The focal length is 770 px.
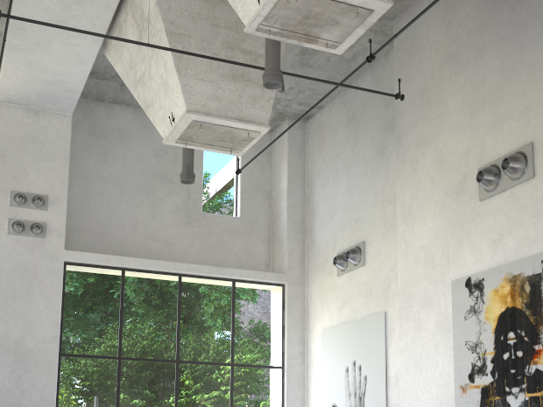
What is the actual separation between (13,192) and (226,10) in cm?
581

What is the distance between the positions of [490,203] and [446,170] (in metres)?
1.21

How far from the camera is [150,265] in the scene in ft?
48.9

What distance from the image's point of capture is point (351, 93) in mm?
15484

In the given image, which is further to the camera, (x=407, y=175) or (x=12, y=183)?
(x=12, y=183)

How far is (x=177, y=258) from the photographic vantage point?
16011 millimetres

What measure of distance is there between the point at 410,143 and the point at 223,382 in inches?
881

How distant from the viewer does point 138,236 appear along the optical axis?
15814 mm

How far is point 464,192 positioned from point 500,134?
946 mm

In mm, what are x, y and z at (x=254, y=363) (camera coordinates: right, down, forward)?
(-844, 7943, 37599)

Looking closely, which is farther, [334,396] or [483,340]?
[334,396]

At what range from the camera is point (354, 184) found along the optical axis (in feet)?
48.7

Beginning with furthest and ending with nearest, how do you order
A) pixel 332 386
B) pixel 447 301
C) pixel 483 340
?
pixel 332 386 > pixel 447 301 > pixel 483 340

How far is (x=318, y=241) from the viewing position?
52.2 ft

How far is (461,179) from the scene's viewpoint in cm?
1100

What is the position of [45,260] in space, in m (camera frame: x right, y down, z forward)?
(-4.17, 1.05, 14.12)

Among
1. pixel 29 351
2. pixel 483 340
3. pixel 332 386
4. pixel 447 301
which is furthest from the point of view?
pixel 332 386

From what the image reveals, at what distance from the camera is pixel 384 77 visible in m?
14.4

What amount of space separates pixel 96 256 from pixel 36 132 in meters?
2.59

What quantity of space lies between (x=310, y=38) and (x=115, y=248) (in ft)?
26.7

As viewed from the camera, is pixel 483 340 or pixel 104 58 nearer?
pixel 483 340

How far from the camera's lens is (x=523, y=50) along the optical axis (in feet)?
33.6

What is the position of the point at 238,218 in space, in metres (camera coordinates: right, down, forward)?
(-0.72, 0.34, 16.84)
